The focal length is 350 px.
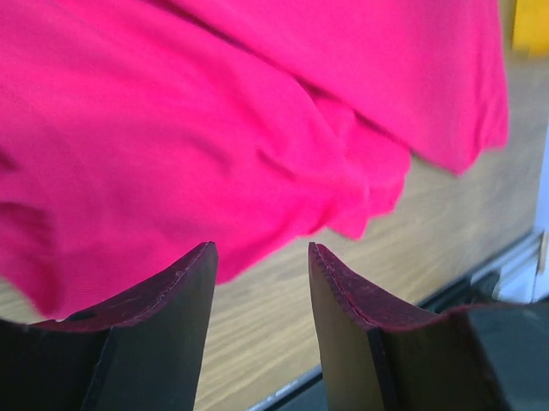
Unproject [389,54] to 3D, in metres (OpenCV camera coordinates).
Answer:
(0.105, -0.139, 0.316)

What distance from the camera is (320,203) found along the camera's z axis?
10.41 inches

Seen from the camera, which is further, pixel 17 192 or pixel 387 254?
pixel 387 254

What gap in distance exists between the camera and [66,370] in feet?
0.161

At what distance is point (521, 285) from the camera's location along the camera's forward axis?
68.9cm

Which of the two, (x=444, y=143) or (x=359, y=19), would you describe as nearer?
(x=359, y=19)

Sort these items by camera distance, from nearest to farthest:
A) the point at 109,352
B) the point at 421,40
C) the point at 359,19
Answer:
the point at 109,352 < the point at 359,19 < the point at 421,40

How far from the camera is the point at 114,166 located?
176 mm

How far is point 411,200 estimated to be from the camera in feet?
1.265

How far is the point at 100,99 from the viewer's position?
17.1 centimetres

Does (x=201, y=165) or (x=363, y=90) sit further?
(x=363, y=90)

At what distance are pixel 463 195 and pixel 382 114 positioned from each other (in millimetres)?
220

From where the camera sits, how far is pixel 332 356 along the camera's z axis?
9.2cm

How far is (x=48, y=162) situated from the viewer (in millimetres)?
155

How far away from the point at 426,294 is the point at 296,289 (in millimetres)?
237

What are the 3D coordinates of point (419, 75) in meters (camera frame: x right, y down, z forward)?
(0.148, -0.133, 0.351)

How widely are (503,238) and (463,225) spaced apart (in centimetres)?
17.3

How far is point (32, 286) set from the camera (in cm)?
16.8

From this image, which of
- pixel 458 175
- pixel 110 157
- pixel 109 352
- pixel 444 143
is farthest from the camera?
pixel 458 175

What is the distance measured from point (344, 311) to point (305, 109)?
0.613 ft

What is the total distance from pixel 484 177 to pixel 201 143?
45.2 cm

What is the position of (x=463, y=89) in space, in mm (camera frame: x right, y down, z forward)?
(224, -138, 408)

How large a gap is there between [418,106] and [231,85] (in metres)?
0.228
